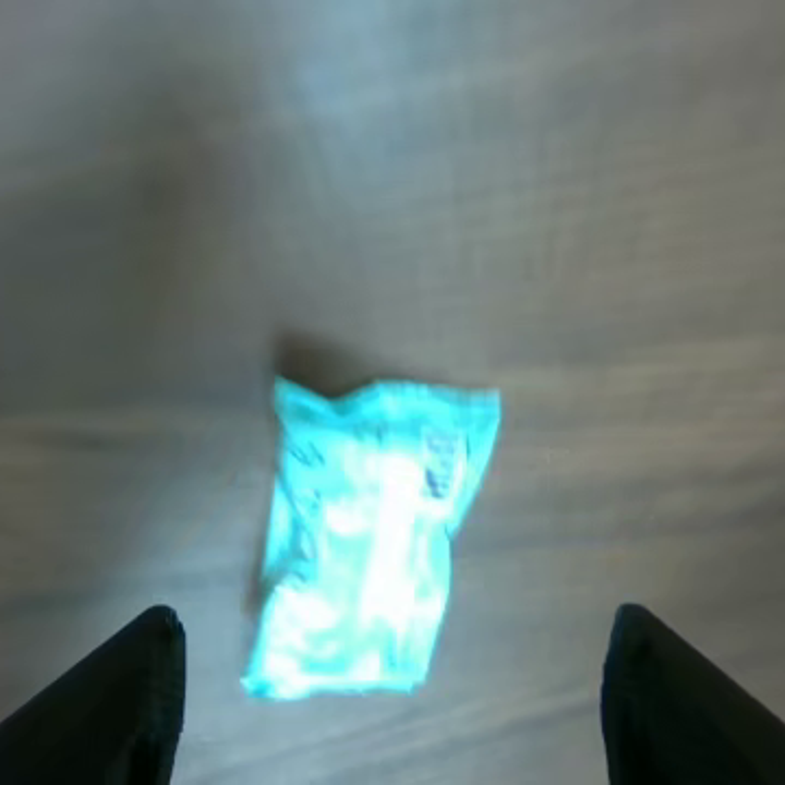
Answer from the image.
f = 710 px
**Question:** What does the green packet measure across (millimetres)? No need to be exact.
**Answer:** Approximately 68 mm

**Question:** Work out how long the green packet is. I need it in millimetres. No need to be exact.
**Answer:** Approximately 120 mm

